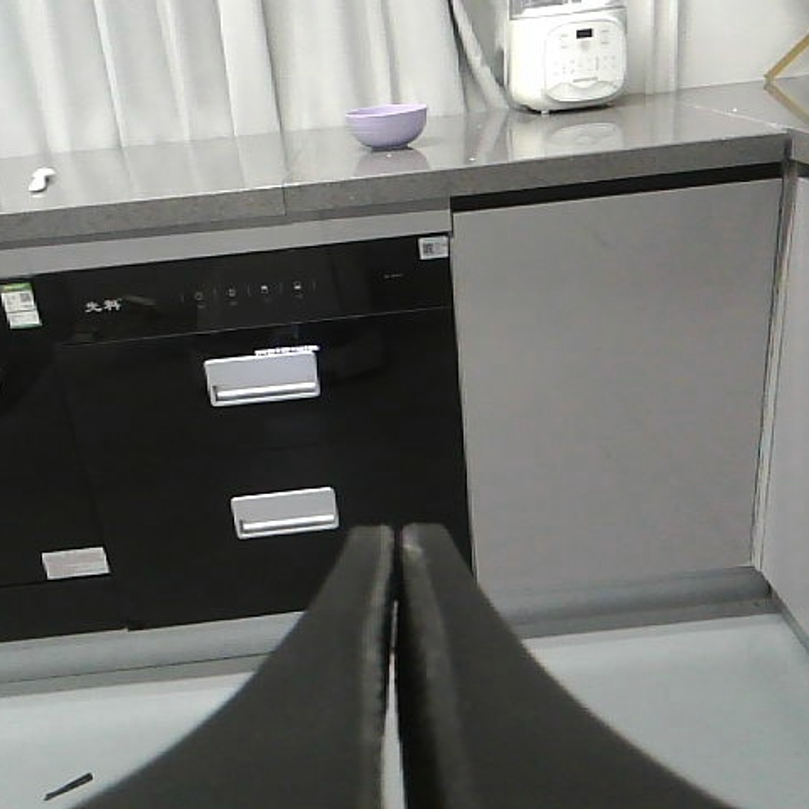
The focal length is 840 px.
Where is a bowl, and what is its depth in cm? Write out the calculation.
Pixel: (386, 125)
Edge pixels: (350, 130), (425, 125)
Span in pixels = sqrt((425 - 350)**2 + (130 - 125)**2) = 75 px
Actual span ~ 11.8 cm
Depth = focal length * actual span / span in pixels = 840 * 11.8 / 75 = 132.2 cm
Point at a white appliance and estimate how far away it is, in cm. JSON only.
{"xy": [565, 51], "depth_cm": 147.0}
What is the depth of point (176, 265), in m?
1.177
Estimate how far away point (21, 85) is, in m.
1.677
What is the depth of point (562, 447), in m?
1.315
